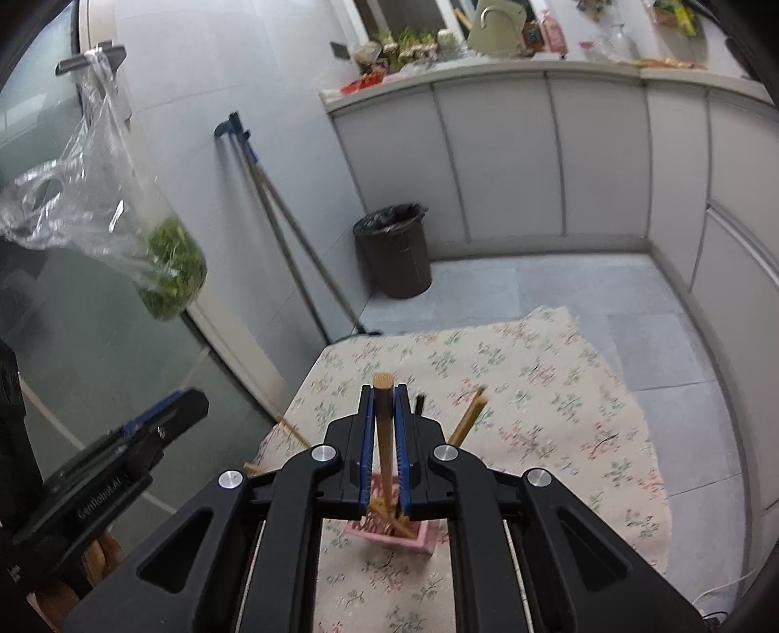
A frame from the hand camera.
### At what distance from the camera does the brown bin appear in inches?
38.7 inches.

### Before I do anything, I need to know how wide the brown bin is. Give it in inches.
9.2 inches.

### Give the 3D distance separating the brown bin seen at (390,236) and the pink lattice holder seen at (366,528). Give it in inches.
34.7 inches.

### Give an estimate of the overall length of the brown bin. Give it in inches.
14.3 inches.

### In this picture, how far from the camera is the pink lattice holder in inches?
10.2 inches.

